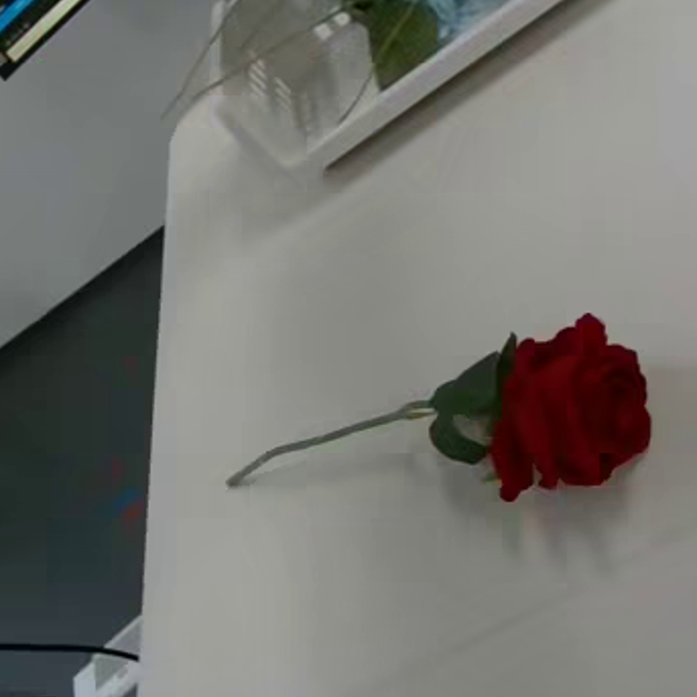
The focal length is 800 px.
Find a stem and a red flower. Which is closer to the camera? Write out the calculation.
Stem: pixel (415, 407), depth ~ 48.0 cm
Red flower: pixel (576, 407), depth ~ 35.6 cm
Compare the depths: 35.6 < 48.0
Closer: red flower
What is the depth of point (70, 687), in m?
1.69
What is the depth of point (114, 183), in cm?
262.5
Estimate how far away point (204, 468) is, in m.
0.59
